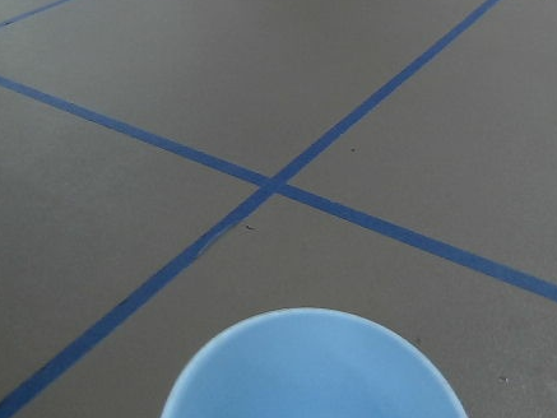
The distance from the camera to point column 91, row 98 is 44.6 centimeters.
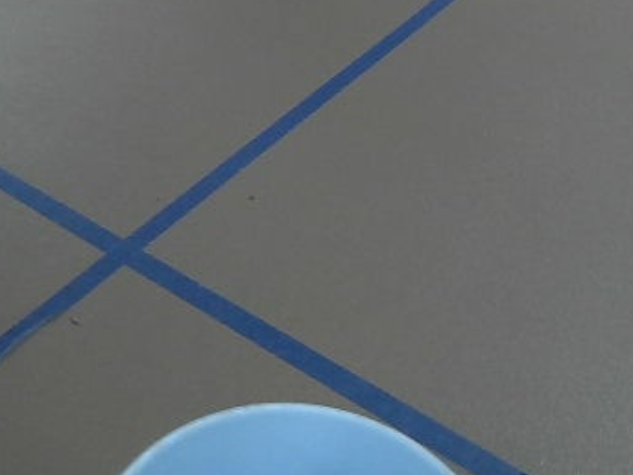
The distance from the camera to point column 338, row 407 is 29.0 centimeters.
